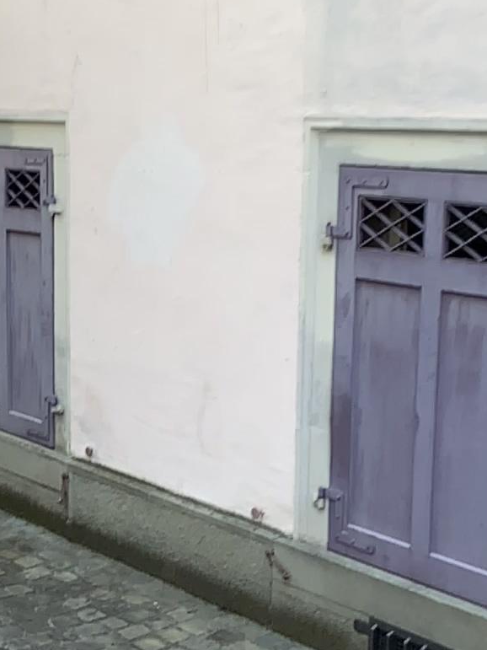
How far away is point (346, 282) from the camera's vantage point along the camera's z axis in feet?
12.9

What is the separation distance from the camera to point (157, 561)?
459cm

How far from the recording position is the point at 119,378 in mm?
4740

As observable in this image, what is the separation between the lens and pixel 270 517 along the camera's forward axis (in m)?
4.23

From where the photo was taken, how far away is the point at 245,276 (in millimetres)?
4193

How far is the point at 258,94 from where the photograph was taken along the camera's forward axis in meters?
4.07

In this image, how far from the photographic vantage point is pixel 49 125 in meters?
4.88

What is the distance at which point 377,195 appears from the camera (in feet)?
12.5

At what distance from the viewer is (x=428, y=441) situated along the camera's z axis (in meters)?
3.77
